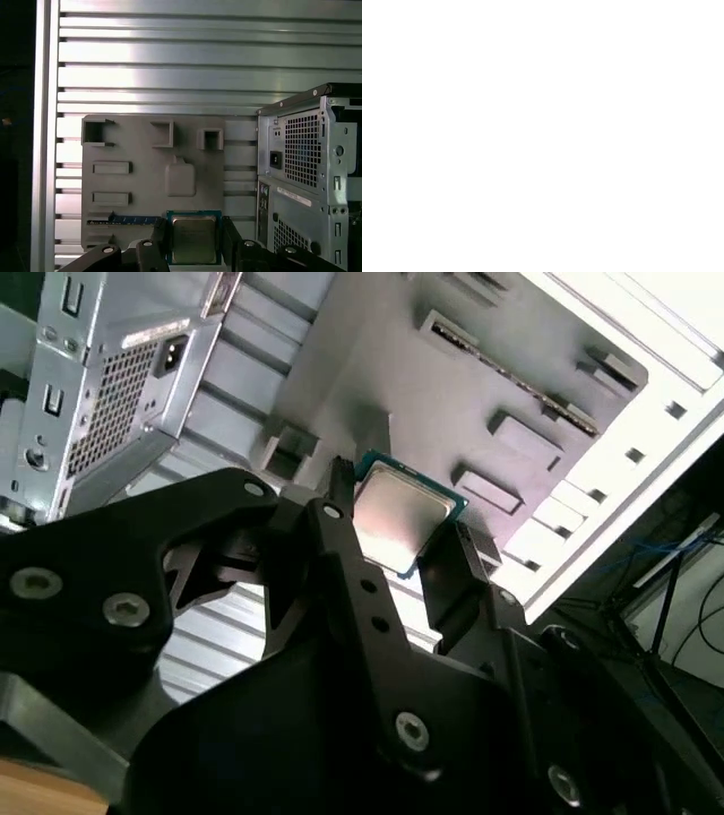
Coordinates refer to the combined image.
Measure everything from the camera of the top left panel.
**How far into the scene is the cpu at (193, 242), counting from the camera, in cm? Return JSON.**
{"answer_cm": 14.5}

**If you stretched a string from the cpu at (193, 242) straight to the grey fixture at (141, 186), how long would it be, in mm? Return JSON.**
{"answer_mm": 210}

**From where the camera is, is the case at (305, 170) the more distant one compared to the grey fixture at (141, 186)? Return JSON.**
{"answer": false}

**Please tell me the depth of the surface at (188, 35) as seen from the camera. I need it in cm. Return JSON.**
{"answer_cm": 35.5}

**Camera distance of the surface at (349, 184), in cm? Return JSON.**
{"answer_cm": 19.6}

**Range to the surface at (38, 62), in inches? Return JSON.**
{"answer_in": 13.8}

